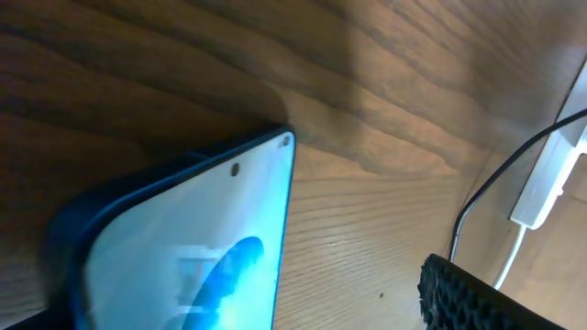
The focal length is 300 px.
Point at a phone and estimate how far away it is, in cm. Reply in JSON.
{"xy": [161, 252], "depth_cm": 7.6}
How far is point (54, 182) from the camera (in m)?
0.070
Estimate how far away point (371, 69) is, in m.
0.121
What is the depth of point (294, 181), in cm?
11.8
